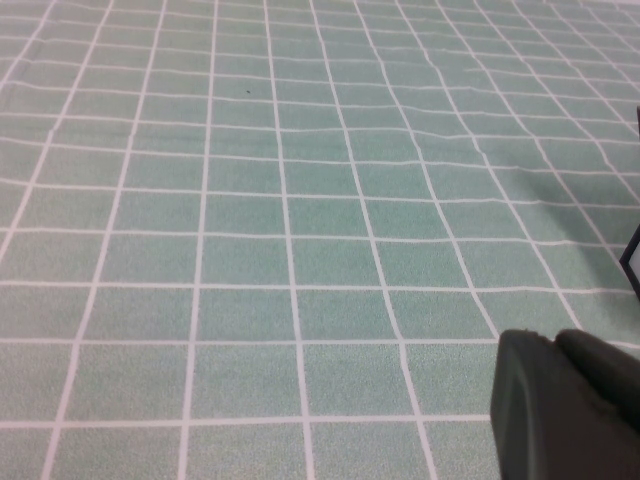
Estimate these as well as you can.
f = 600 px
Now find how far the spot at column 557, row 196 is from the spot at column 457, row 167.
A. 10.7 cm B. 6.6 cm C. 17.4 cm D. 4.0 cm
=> B. 6.6 cm
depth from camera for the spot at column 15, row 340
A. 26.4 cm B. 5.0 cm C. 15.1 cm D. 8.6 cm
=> A. 26.4 cm
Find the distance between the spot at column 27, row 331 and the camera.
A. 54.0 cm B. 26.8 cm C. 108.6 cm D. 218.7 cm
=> B. 26.8 cm
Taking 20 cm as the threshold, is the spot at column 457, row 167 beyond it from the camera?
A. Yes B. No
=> A. Yes
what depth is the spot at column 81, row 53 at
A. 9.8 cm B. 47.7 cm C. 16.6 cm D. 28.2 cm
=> B. 47.7 cm
